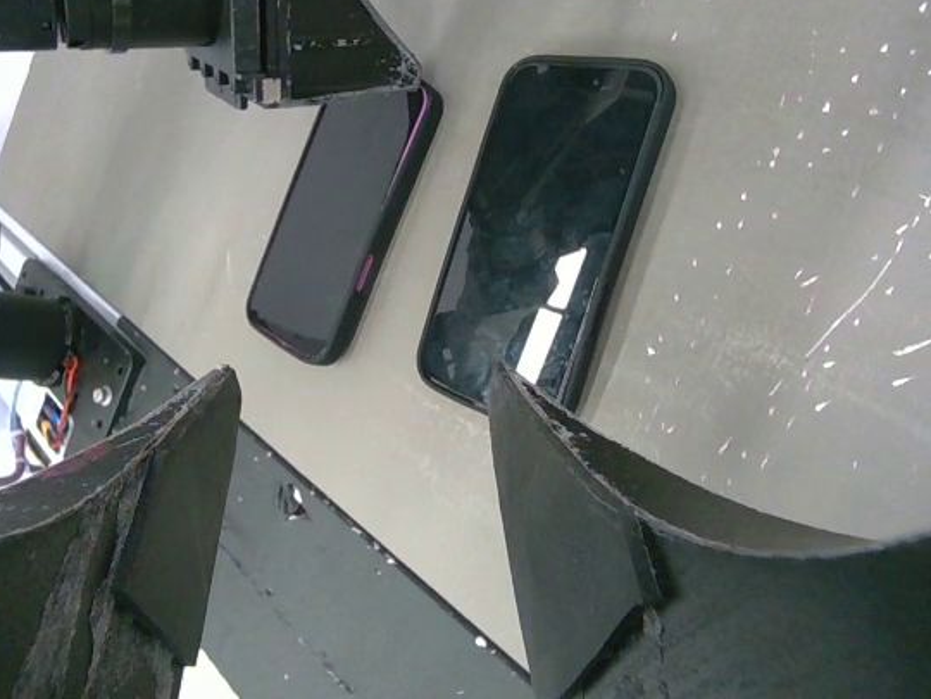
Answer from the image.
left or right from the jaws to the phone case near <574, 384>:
Right.
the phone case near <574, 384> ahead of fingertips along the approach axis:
5.8 cm.
